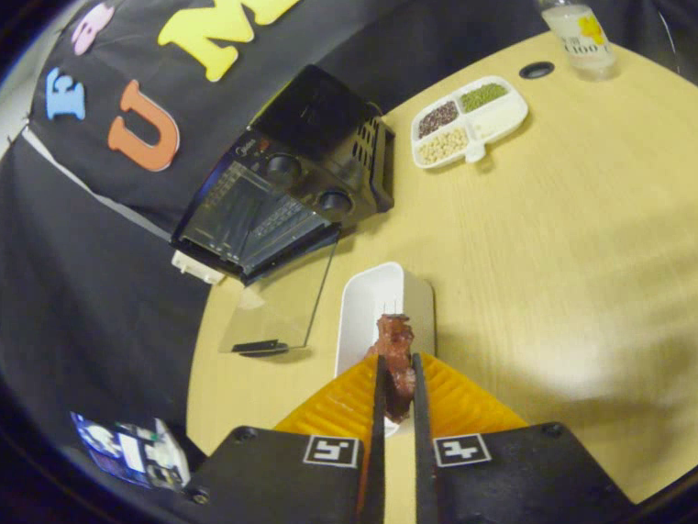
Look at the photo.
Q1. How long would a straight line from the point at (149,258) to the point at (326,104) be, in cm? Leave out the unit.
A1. 90.3

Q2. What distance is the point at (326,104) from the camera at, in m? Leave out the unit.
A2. 0.340

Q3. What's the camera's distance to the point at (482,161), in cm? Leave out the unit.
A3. 28.4

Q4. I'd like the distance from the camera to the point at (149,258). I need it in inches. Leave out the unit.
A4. 34.5

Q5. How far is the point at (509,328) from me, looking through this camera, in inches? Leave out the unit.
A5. 7.5

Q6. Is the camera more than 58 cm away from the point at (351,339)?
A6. nope

